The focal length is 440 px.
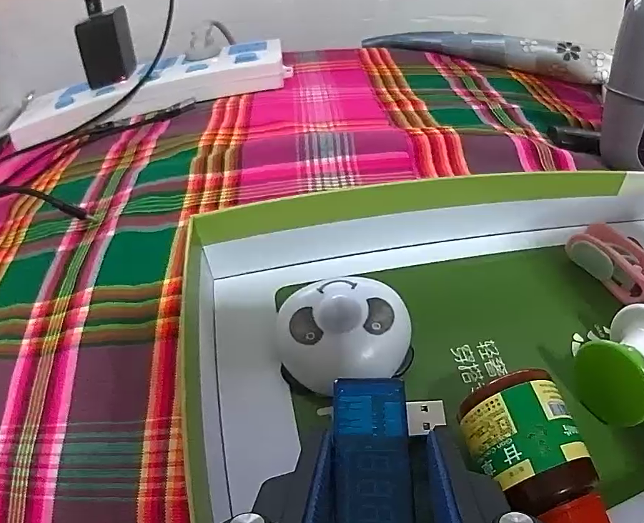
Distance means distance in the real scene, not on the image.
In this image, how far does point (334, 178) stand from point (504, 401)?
0.160m

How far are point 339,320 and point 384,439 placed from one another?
0.040 meters

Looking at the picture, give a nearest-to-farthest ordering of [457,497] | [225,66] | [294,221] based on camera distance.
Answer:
[457,497] < [294,221] < [225,66]

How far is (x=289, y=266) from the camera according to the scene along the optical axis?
0.602 ft

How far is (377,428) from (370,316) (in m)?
0.037

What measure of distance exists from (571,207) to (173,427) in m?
0.196

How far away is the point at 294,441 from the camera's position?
129 mm

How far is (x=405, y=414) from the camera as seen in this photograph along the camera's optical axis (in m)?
0.118

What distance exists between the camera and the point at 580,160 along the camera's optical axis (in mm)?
245

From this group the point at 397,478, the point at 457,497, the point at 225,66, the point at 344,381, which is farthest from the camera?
the point at 225,66

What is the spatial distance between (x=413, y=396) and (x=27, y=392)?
0.157m

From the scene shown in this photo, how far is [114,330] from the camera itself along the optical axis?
0.168 m

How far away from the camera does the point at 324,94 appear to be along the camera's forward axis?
326 millimetres

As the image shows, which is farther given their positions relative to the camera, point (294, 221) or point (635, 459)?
point (294, 221)

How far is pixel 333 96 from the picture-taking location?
32.4 centimetres

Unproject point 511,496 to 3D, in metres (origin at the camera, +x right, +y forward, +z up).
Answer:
(0.046, 0.089, -0.057)

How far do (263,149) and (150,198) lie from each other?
7.0 cm

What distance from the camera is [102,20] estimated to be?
0.956 ft

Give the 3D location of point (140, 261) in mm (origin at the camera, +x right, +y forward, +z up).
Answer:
(-86, 196, 2)

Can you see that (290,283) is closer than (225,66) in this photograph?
Yes

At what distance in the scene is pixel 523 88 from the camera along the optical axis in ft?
1.133

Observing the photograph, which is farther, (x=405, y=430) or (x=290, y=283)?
(x=290, y=283)

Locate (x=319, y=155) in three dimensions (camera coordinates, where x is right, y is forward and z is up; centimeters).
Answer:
(-0.2, 24.7, 6.1)
